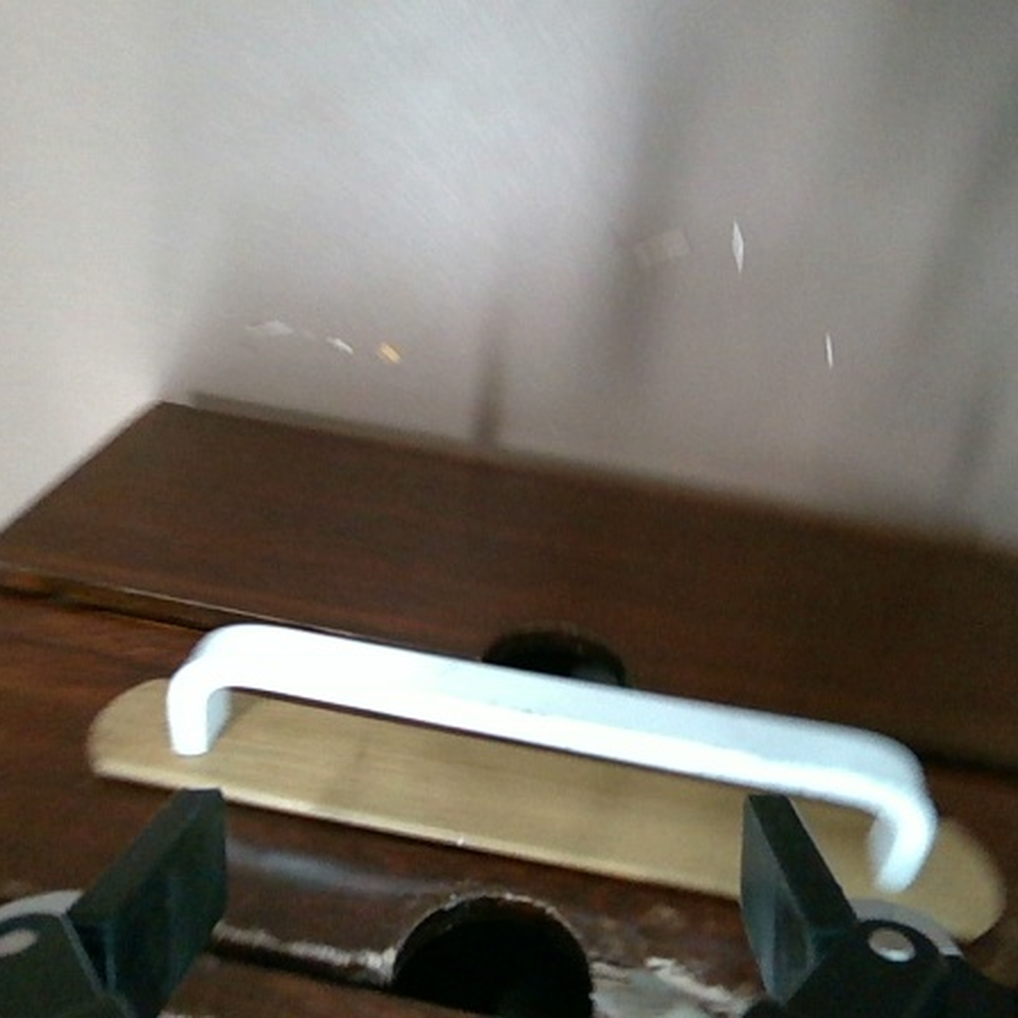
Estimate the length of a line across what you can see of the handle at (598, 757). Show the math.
Real size ~ 16.2 cm
Opposite edges: (171, 677), (937, 821)
Size in pixels = sqrt((937 - 171)**2 + (821 - 677)**2) = 779 px
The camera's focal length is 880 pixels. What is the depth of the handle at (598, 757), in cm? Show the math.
Distance from the camera = focal length * real size / size in pixels = 880 * 16.2 / 779 = 18.3 cm
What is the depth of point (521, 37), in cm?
25.7
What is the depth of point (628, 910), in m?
0.177
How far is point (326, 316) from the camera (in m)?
0.310
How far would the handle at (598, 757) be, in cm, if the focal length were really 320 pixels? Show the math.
Distance from the camera = focal length * real size / size in pixels = 320 * 16.2 / 779 = 6.7 cm
